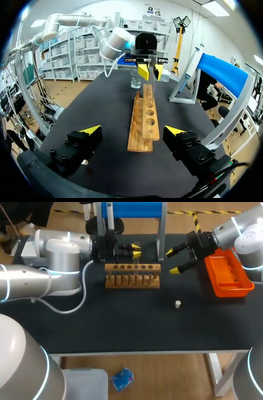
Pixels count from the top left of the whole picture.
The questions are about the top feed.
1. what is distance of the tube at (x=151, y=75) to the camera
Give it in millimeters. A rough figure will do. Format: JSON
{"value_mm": 185}
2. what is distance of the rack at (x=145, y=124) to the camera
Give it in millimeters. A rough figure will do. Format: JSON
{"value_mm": 183}
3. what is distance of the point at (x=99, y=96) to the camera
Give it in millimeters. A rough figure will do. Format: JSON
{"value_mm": 403}
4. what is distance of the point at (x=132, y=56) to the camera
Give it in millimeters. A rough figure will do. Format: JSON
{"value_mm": 246}
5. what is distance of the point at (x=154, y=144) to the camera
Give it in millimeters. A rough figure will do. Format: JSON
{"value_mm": 222}
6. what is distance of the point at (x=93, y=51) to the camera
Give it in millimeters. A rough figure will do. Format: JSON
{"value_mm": 2124}
